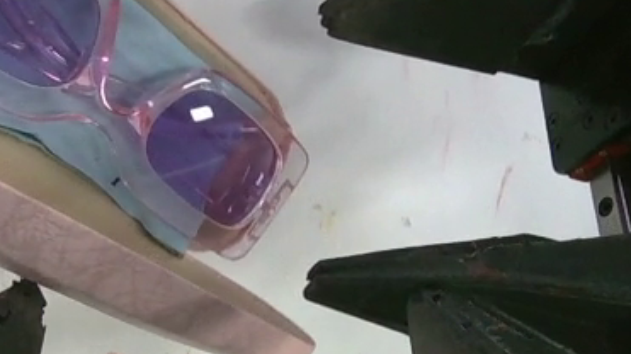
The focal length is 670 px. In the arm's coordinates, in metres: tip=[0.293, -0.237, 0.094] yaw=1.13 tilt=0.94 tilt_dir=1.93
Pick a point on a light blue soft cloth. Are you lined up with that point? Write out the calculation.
Light blue soft cloth: at (147, 51)
Going straight down, the gripper lands at: (225, 300)
Error right in the picture ≈ 0.016 m (measured in the arm's xy plane; from this camera angle, the point appears left of the landing spot)
Error up in the picture ≈ 0.054 m
Picture right, in the arm's axes = (cos(yaw), sin(yaw)) = (cos(1.13), sin(1.13)) = (0.427, 0.904)
Picture up, in the arm's axes = (-sin(yaw), cos(yaw)) = (-0.904, 0.427)
Move = error right * picture right + error up * picture up = 0.016 * (0.427, 0.904) + 0.054 * (-0.904, 0.427) = (-0.042, 0.038) m
Goal = tip + move = (0.293, -0.237) + (-0.042, 0.038) = (0.251, -0.199) m
Length of the move = sqrt((-0.042)^2 + 0.038^2) = 0.057 m
Lined up (within 0.02 m)? 0.057 >= 0.02, so no
